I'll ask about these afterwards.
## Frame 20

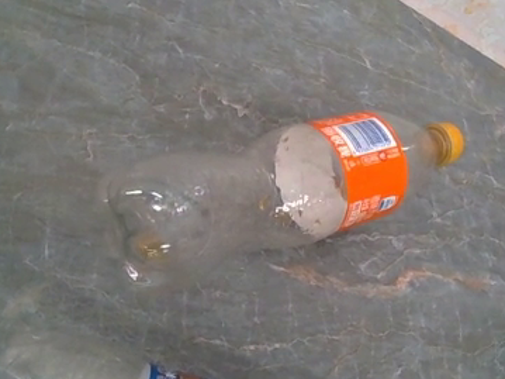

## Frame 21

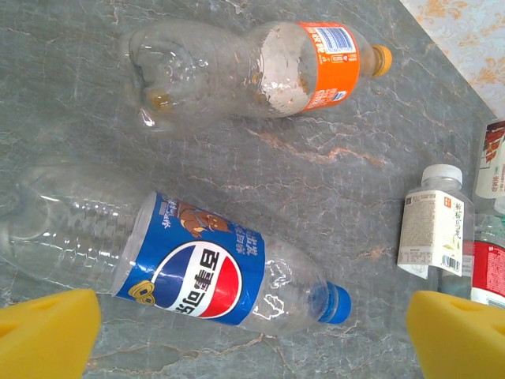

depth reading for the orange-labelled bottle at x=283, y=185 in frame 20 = 0.301 m
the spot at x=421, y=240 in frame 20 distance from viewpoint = 0.399 m
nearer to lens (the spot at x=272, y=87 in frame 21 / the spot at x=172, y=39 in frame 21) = The spot at x=172, y=39 in frame 21
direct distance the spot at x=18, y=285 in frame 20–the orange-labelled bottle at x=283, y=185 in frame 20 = 0.148 m
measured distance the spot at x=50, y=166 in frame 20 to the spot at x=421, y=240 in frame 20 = 0.257 m
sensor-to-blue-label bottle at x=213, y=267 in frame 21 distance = 0.175 m
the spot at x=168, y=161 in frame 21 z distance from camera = 0.229 m
